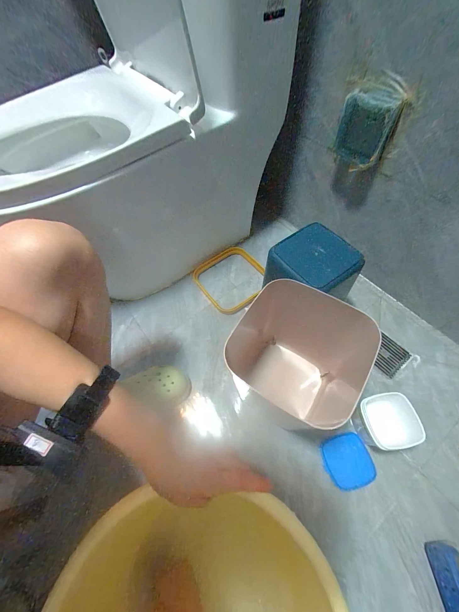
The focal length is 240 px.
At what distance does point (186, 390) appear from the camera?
23.77 inches

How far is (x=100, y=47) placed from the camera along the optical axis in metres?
0.657

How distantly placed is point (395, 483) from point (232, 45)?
0.818 m

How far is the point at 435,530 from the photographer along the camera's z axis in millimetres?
459

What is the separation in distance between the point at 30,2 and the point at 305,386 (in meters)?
1.202

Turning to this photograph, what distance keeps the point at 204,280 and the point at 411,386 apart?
0.615 m

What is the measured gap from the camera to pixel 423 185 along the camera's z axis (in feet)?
1.693

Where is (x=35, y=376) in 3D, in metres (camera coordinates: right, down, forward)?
(-0.191, 0.069, 0.242)

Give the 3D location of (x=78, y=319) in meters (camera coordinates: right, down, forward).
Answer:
(-0.202, 0.019, 0.327)

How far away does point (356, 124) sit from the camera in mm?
522

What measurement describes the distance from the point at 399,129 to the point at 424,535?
0.765 m

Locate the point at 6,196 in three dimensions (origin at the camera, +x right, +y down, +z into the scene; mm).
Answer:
(-378, -187, 416)

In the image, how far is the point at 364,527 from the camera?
45.9 cm

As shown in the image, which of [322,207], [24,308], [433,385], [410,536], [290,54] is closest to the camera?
[24,308]

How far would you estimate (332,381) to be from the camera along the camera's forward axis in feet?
1.939

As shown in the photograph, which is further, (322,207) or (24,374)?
(322,207)

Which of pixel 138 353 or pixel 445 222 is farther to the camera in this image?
pixel 138 353

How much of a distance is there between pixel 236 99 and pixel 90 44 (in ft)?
1.571

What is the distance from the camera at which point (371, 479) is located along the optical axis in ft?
1.637

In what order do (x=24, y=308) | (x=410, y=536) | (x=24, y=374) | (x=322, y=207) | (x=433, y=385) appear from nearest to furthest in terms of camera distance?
(x=24, y=374), (x=24, y=308), (x=410, y=536), (x=433, y=385), (x=322, y=207)

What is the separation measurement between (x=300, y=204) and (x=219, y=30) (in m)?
0.568

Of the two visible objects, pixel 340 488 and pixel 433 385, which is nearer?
pixel 340 488

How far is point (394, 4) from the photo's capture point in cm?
38.2
